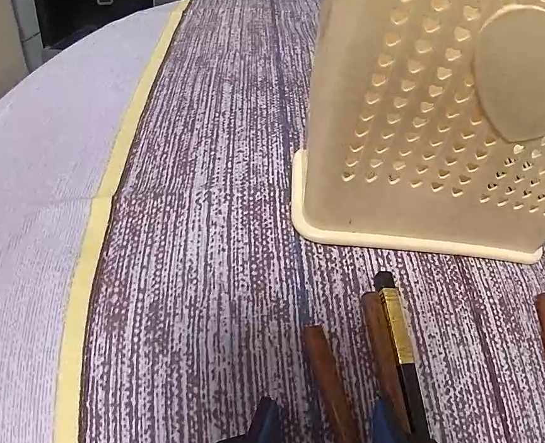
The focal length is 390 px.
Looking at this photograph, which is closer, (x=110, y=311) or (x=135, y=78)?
(x=110, y=311)

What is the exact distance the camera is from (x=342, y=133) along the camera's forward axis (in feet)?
0.398

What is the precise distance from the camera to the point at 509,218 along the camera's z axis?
14.4 cm

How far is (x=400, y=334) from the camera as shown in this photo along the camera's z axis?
132mm

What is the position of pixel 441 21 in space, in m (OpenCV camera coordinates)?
(0.040, -0.055, 0.084)

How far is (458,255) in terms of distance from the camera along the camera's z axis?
16.4 cm

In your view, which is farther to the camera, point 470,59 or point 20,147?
point 20,147

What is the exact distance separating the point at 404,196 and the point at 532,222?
65 millimetres

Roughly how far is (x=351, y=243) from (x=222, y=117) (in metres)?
0.110

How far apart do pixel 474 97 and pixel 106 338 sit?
0.149 metres

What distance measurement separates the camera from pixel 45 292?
0.142 m

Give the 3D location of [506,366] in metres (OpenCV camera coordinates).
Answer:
(0.096, 0.056, 0.129)

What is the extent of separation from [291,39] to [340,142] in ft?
0.677

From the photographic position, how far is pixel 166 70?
25.6 centimetres

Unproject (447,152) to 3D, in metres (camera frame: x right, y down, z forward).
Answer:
(0.058, -0.026, 0.122)

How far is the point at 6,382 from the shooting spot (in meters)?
0.117

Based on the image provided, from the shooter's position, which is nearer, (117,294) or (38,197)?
(117,294)

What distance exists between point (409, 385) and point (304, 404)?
0.038 metres

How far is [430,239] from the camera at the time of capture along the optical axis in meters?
0.161

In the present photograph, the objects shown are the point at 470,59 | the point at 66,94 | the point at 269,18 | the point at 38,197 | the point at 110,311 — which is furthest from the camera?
the point at 269,18

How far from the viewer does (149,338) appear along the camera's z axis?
132 millimetres

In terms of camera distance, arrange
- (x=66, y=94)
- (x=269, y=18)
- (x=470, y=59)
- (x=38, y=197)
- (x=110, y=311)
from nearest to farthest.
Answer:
(x=470, y=59), (x=110, y=311), (x=38, y=197), (x=66, y=94), (x=269, y=18)

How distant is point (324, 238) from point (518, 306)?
0.096 meters
